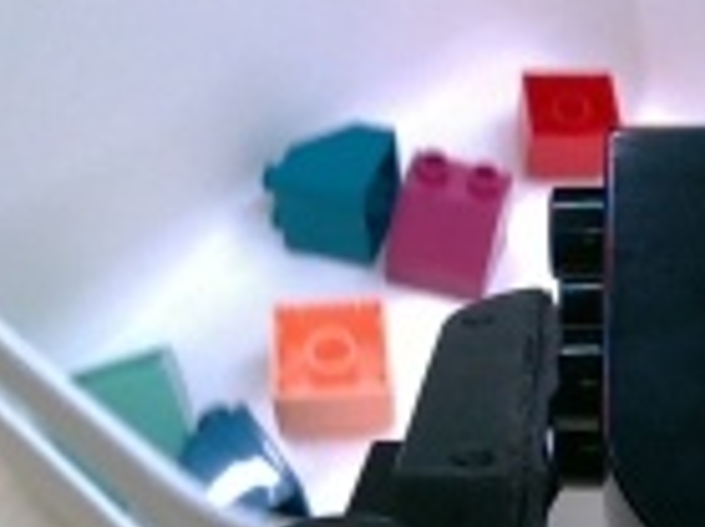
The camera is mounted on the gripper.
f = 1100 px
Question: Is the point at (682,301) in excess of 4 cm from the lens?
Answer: yes

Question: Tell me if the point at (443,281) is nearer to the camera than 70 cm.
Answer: yes

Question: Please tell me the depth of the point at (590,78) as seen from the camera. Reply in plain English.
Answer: Roughly 37.5 cm.

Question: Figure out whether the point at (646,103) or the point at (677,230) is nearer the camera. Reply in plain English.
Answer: It's the point at (677,230).

